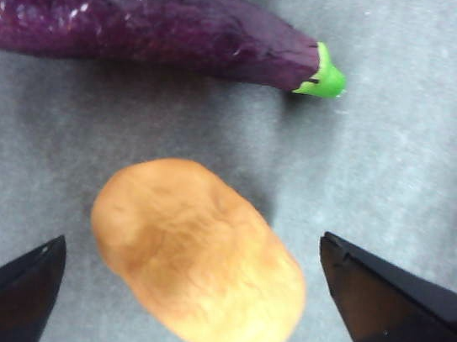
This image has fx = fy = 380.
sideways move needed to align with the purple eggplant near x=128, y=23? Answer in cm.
The left/right gap between the gripper fingers and the purple eggplant near x=128, y=23 measures 2.3 cm left.
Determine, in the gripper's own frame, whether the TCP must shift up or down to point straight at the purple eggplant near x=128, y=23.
In the tool frame, the vertical direction toward the purple eggplant near x=128, y=23 is up.
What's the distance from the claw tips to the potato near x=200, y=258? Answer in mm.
Straight-line range from the fingertips to the potato near x=200, y=258: 5 mm.
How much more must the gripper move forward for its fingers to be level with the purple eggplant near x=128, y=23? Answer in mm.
Along the gripper's pointing direction, the purple eggplant near x=128, y=23 lies ahead of the fingertips by 31 mm.
